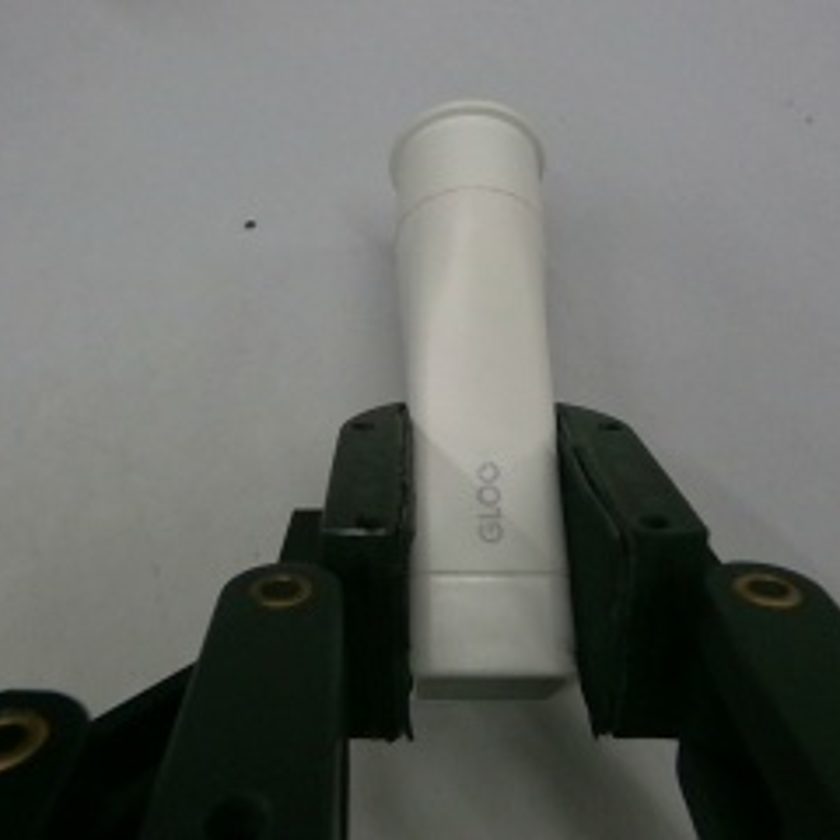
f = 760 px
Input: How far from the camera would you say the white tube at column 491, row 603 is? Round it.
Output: 8 cm
